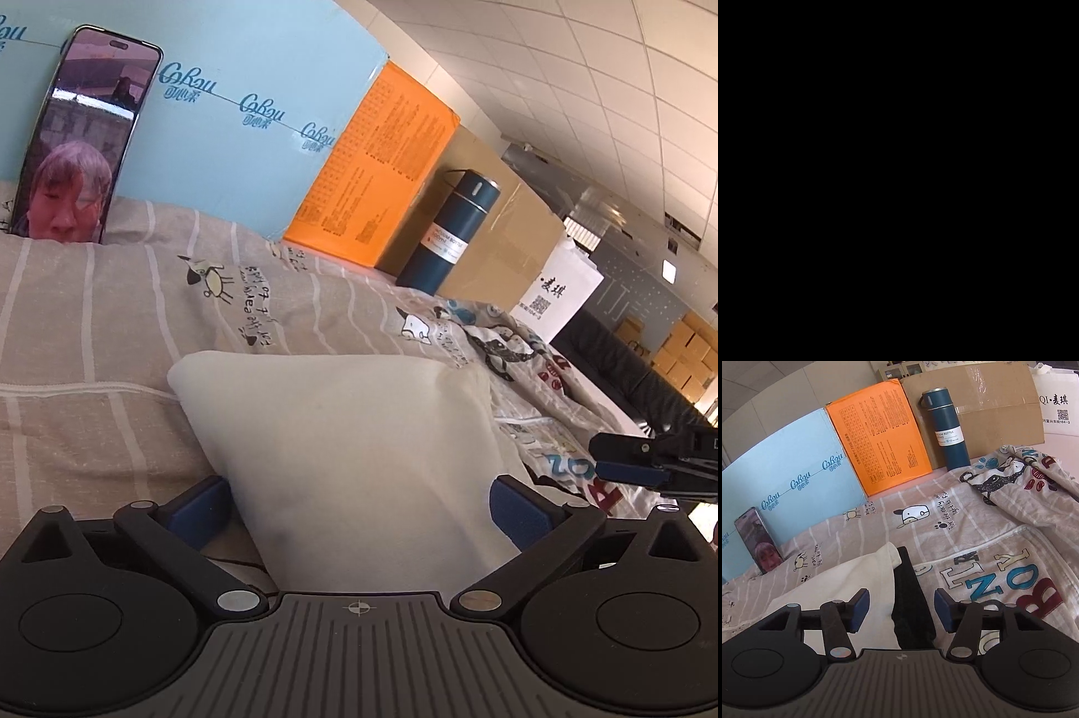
(1) Find which of the brown carton @ (997,408) and the crumpled printed cloth @ (1031,479) lies farther from the camera.
(A) the brown carton
(B) the crumpled printed cloth
Solution: A
(2) Estimate the distance from the camera to the dark blue vacuum bottle @ (947,432).
(A) 23.4 cm
(B) 42.5 cm
(C) 140.2 cm
(D) 77.2 cm
Solution: B
(3) quick check: the spot at pixel (967,580) or the spot at pixel (853,429) closer to cam?
(A) the spot at pixel (853,429)
(B) the spot at pixel (967,580)
Solution: B
